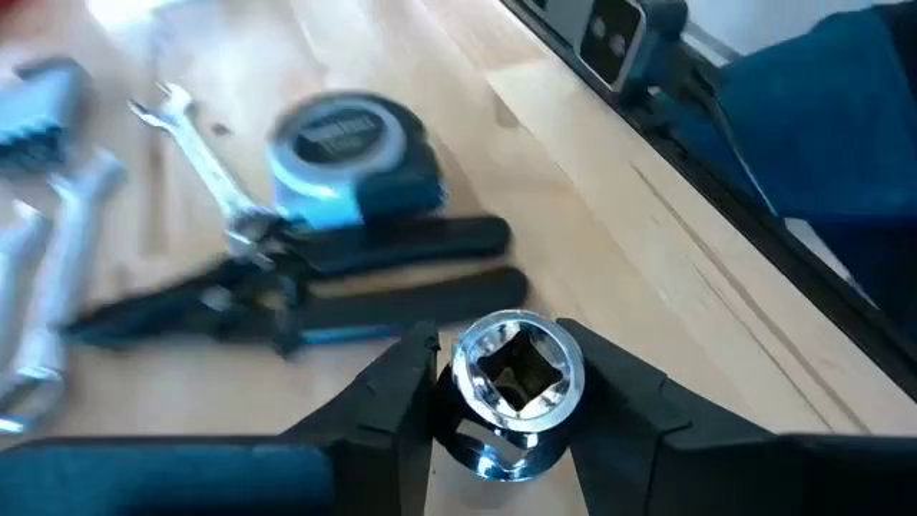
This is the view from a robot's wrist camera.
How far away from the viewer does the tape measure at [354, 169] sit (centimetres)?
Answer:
Roughly 18.3 cm.
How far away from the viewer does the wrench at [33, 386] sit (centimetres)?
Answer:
Roughly 15.6 cm.
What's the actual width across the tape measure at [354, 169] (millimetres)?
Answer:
Roughly 64 mm.
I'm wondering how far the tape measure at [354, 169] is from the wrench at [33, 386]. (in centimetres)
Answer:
Roughly 13.3 cm.
